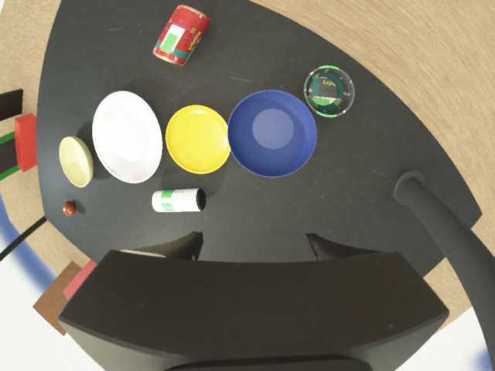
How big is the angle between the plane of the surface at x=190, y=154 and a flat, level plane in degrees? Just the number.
1
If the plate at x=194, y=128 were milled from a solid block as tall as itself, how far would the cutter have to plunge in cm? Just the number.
1.6
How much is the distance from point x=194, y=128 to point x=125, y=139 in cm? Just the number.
20.7
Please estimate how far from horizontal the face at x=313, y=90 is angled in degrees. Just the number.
2
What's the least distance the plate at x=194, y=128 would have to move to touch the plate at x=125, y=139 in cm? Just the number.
1.0
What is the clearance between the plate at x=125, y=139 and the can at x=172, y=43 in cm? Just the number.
10.5
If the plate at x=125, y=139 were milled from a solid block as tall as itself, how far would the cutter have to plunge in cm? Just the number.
2.8
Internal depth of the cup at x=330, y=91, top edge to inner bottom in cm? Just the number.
6.0
